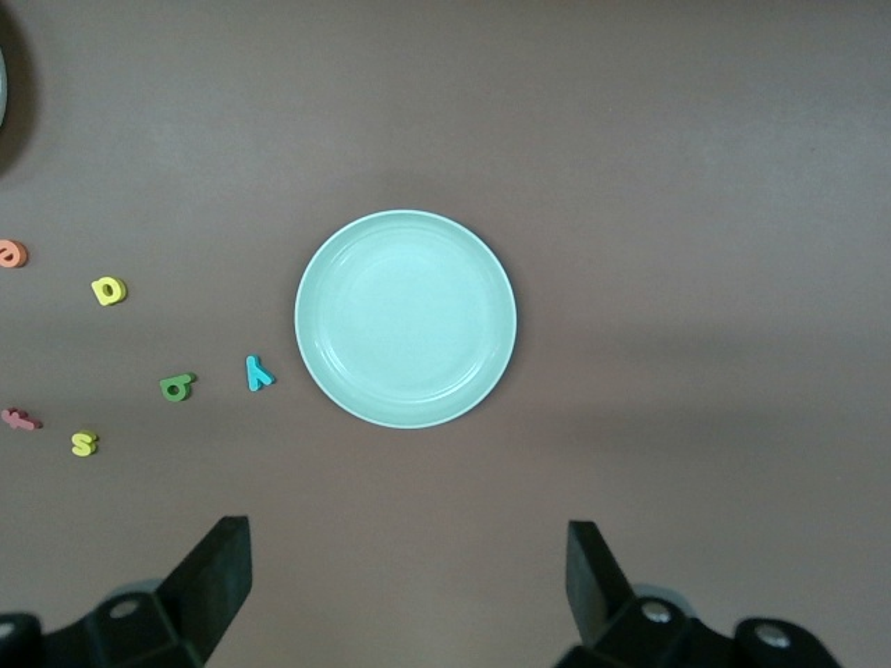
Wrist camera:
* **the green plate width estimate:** 7.8 inches.
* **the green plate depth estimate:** 19.7 inches.
